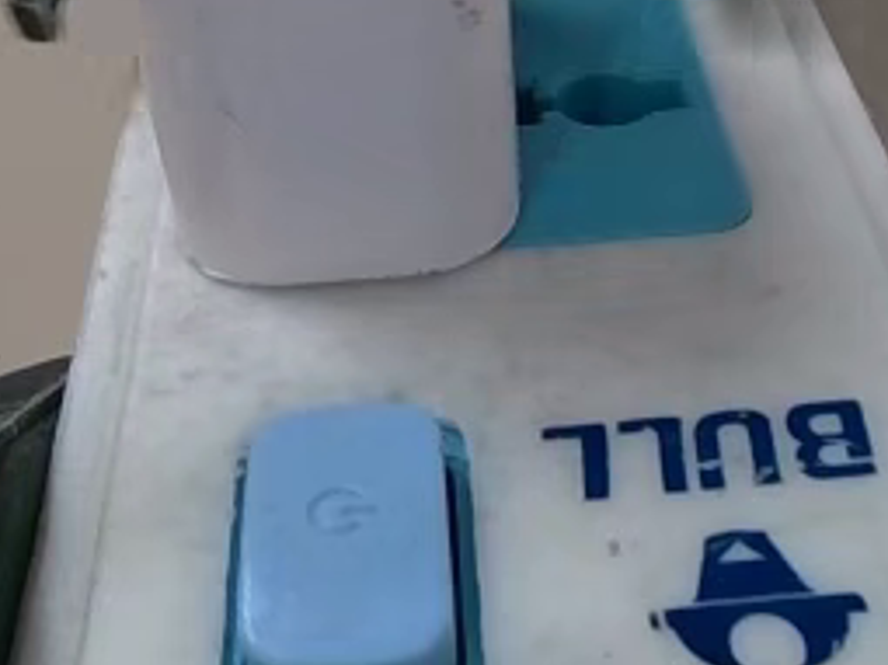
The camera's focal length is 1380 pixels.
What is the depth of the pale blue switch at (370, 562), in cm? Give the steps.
Real size ≈ 1.1 cm
Opposite edges: (238, 562), (454, 562)
Apparent size = 454 − 238 = 216 px
Depth = focal length × real size / apparent size = 1380 × 1.1 / 216 = 7.0 cm
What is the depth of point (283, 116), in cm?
8.2
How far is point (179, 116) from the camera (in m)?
0.08
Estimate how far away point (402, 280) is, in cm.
8.9
